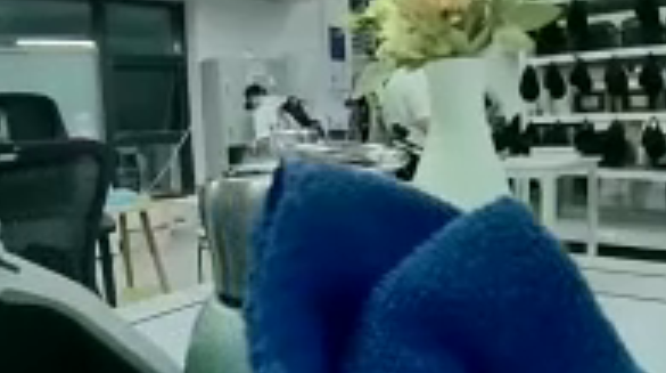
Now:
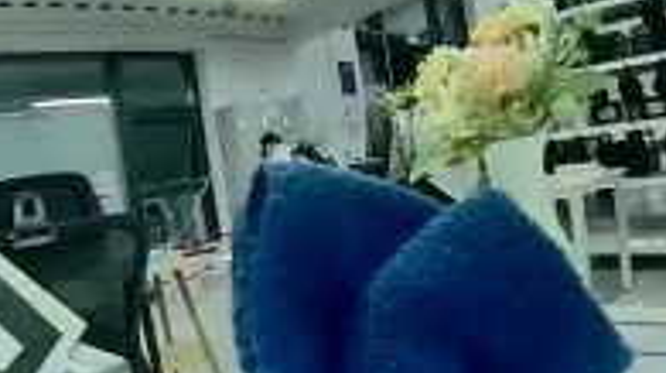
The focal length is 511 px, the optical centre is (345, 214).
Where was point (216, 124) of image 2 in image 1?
[200, 77]
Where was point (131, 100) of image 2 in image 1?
[116, 45]
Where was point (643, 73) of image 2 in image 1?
[630, 65]
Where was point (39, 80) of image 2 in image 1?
[25, 17]
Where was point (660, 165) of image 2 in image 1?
[637, 159]
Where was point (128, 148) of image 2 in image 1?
[109, 93]
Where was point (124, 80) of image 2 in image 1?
[111, 24]
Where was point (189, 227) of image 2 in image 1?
[163, 177]
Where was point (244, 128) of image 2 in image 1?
[227, 83]
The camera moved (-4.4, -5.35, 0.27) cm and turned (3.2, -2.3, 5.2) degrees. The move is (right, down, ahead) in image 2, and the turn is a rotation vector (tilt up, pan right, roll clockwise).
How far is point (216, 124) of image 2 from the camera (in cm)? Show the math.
Same point in image 1: (200, 77)
Lens distortion: small
Without the rotation = (200, 77) rotated by (-3.2, 2.3, -5.2) degrees = (213, 121)
Disparity in x = 213 - 216 = -3 px, too small to triangulate
Depth by eye ~ 450.1 cm
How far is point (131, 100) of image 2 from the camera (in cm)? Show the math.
Same point in image 1: (116, 45)
Lens distortion: too large to triangulate
Depth by eye ~ 431.0 cm
